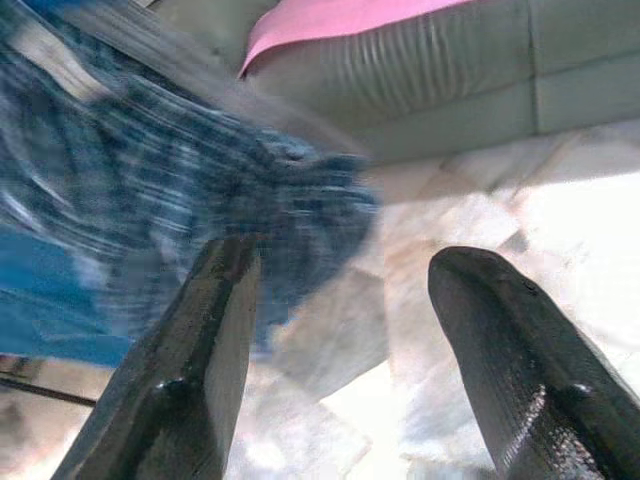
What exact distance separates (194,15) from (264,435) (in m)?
0.911

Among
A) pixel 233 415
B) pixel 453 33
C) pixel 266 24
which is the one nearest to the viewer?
pixel 233 415

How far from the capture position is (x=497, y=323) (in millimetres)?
70

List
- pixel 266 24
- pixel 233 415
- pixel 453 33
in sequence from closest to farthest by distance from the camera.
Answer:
pixel 233 415, pixel 453 33, pixel 266 24

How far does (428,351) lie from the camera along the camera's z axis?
791 millimetres

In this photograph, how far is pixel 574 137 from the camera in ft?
2.883

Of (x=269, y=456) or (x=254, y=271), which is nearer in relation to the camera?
(x=254, y=271)

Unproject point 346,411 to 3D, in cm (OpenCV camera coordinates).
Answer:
(5.1, 34.3, 80.9)

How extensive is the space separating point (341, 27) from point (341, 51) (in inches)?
1.60

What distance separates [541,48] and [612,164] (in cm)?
31.3

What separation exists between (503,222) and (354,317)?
0.384 m

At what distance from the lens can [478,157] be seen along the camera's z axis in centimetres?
97.1

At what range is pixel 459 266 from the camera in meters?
0.090

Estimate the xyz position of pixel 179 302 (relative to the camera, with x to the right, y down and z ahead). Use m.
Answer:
(-0.025, 0.011, 0.070)

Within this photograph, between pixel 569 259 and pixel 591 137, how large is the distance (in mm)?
302

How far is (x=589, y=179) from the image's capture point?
82.0 cm

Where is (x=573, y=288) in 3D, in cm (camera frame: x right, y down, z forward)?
(46.0, 8.6, 72.8)

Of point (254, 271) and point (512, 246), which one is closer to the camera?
point (254, 271)

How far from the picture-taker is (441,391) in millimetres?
742

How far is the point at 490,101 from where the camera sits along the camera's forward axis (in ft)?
2.611

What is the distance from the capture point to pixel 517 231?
0.832 m

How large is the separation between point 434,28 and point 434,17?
0.018 meters

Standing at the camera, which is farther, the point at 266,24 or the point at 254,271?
the point at 266,24
